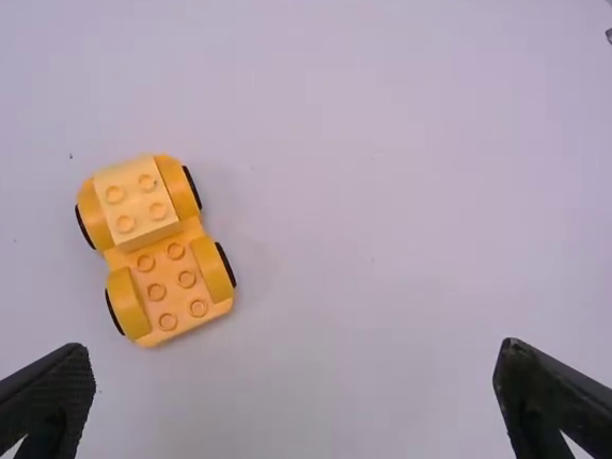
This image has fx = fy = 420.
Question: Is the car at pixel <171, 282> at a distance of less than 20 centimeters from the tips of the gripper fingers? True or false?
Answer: True.

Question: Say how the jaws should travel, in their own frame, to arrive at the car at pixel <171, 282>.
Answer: 6.0 centimeters to the left, 5.1 centimeters down and 10.3 centimeters forward.

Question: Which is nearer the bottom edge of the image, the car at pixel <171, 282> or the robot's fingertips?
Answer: The robot's fingertips.

